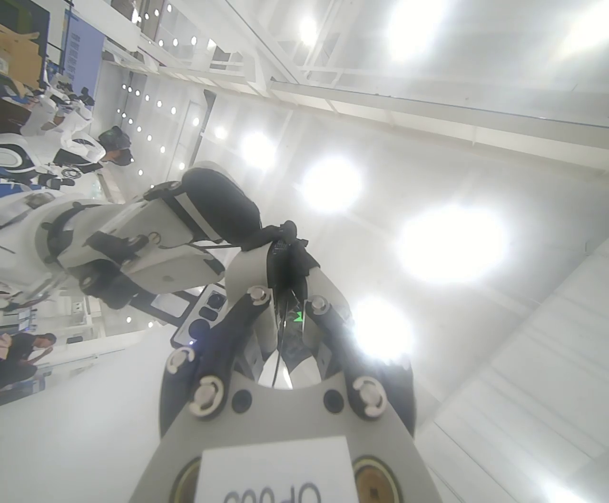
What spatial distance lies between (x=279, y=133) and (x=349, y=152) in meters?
1.723

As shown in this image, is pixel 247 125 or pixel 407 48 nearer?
pixel 407 48

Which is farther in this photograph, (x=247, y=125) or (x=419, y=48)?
(x=247, y=125)

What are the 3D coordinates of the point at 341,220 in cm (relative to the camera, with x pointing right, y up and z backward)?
(100.4, 60.4, -433.7)

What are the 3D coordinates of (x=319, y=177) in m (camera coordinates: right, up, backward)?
(0.568, 1.542, -4.518)

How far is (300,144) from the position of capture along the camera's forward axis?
4.698m

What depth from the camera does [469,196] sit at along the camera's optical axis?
3550mm

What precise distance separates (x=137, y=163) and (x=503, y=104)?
815.2cm

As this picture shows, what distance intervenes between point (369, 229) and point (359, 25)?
380.9 centimetres

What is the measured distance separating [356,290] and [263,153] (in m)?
3.768

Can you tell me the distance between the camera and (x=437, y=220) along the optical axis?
3.763 meters

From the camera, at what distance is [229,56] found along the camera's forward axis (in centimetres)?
512.8

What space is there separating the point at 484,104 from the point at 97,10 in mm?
6728

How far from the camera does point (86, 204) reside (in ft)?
0.556

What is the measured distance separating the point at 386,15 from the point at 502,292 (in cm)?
511.7

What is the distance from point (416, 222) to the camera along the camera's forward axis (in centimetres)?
389.2

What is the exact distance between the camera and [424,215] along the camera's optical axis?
3838 millimetres

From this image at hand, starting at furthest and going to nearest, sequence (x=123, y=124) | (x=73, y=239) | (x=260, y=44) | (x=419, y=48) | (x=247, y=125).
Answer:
(x=123, y=124), (x=247, y=125), (x=260, y=44), (x=419, y=48), (x=73, y=239)

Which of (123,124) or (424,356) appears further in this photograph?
(123,124)

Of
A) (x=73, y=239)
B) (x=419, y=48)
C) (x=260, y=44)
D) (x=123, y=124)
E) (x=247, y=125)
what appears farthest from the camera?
(x=123, y=124)

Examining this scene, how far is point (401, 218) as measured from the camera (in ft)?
13.041

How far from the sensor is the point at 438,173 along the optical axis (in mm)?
3717

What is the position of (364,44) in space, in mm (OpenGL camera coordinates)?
(1336, 3846, -3972)
